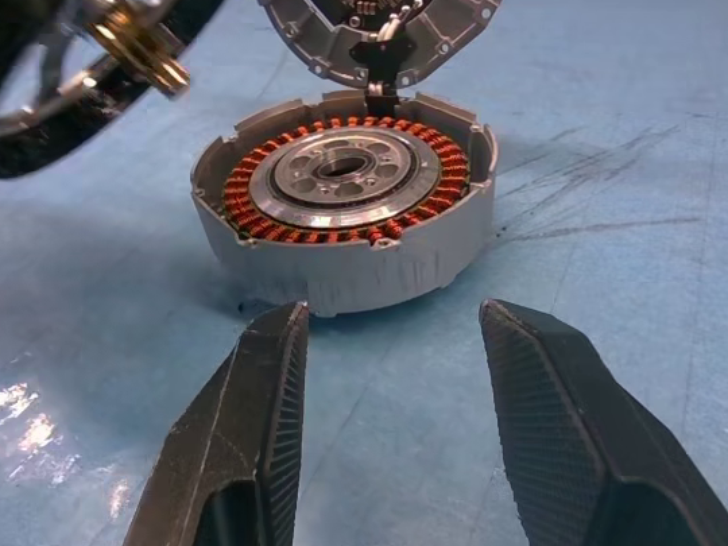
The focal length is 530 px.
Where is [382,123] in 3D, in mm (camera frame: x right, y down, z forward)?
(6, -53, 190)

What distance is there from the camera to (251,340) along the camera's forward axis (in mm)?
79

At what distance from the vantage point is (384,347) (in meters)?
0.150

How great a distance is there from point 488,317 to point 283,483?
0.159ft

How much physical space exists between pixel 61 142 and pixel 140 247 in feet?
0.248

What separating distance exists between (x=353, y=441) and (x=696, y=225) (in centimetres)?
13.0

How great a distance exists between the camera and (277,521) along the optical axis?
6.4 centimetres

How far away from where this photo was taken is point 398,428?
0.132 m

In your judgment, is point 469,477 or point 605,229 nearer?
point 469,477

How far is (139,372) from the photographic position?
150mm

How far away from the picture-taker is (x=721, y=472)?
4.69 inches

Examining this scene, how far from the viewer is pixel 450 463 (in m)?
0.125

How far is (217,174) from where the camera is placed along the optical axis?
173mm

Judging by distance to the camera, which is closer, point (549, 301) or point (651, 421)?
point (651, 421)

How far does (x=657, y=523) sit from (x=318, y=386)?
9.4cm

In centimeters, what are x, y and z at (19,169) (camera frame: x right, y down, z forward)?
(-8.3, -2.5, 12.2)

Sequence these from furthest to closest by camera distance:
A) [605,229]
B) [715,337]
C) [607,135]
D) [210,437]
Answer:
[607,135]
[605,229]
[715,337]
[210,437]

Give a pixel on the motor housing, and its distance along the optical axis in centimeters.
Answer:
[341, 205], 15.2 centimeters
